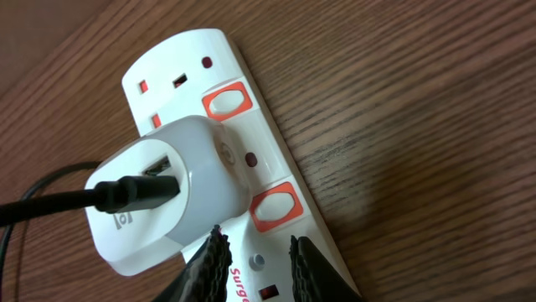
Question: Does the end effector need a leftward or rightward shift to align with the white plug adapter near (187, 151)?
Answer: The answer is left.

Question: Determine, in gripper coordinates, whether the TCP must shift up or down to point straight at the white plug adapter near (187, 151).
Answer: Go up.

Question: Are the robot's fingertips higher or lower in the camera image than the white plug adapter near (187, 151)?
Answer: The robot's fingertips are lower in the camera image.

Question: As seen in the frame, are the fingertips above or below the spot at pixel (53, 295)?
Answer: In the frame, the fingertips are above the spot at pixel (53, 295).

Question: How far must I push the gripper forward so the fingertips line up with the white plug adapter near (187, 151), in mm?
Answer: The white plug adapter near (187, 151): 15mm.

